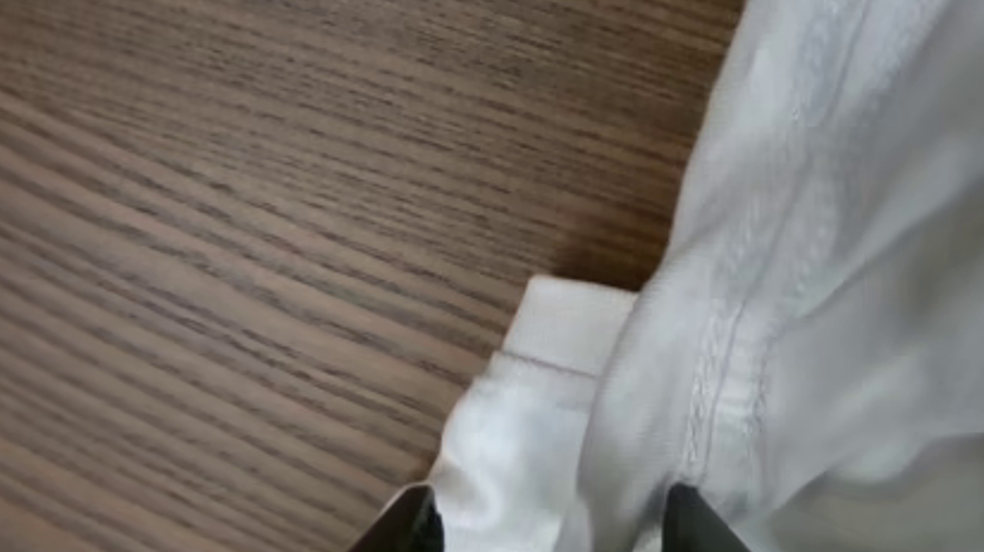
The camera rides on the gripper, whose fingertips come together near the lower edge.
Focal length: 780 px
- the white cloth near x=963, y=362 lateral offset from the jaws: 6.1 cm right
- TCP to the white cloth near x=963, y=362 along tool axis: 2.5 cm
